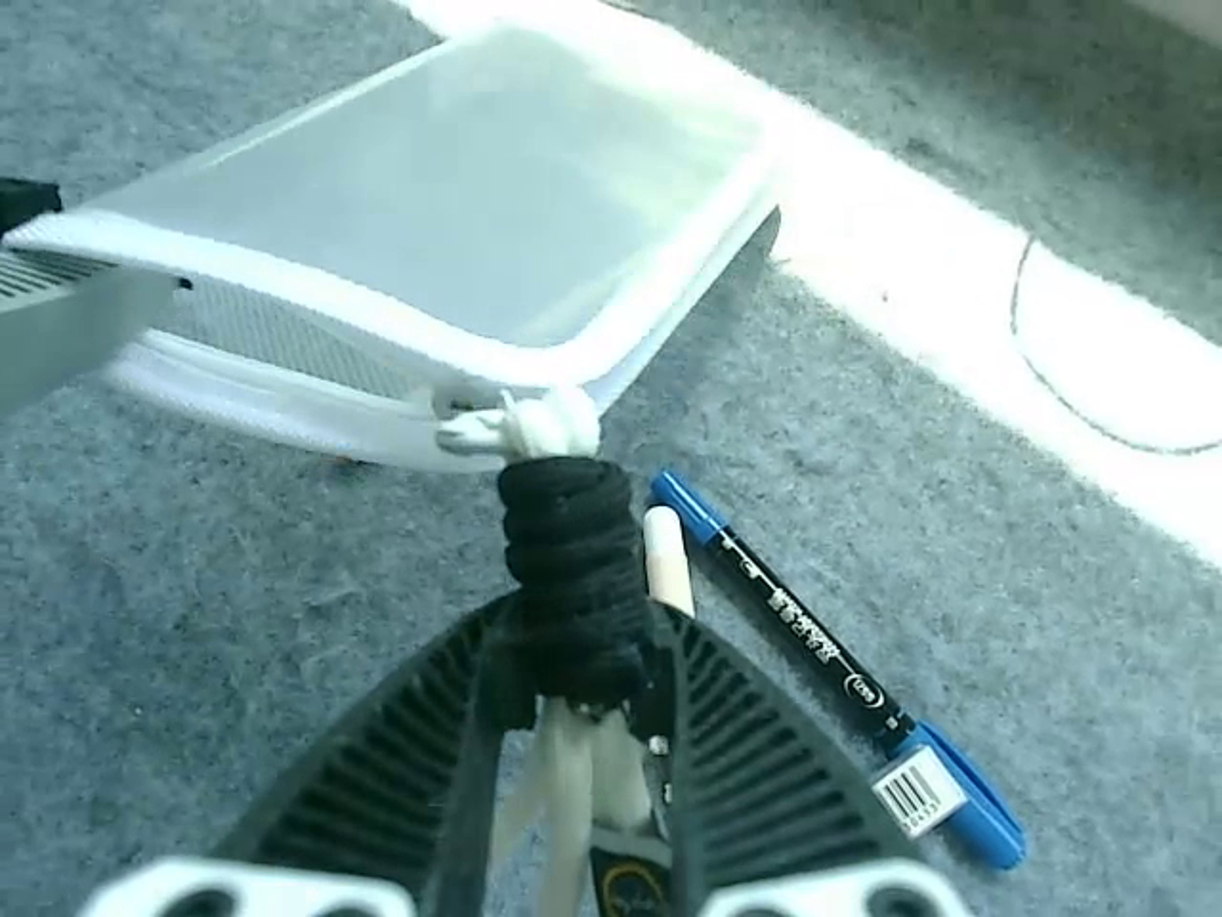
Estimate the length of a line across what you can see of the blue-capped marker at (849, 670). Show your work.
Physical span ≈ 13.6 cm
Edge pixels: (673, 472), (1018, 860)
Span in the image = sqrt((1018 - 673)^2 + (860 - 472)^2) = 519 px
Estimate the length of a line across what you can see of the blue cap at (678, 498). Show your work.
Physical span ≈ 2.5 cm
Edge pixels: (656, 476), (715, 535)
Span in the image = sqrt((715 - 656)^2 + (535 - 476)^2) = 83 px
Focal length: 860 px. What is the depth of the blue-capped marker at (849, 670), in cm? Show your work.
Distance = focal length * physical span / span in the image = 860 * 13.6 / 519 = 22.5 cm
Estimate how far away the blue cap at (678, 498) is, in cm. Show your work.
Distance = focal length * physical span / span in the image = 860 * 2.5 / 83 = 25.9 cm
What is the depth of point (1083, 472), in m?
0.277
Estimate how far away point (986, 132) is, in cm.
33.8
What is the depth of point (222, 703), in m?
0.229
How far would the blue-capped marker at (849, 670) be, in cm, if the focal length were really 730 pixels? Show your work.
Distance = focal length * physical span / span in the image = 730 * 13.6 / 519 = 19.1 cm
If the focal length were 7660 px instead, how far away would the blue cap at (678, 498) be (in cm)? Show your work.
Distance = focal length * physical span / span in the image = 7660 * 2.5 / 83 = 230.7 cm
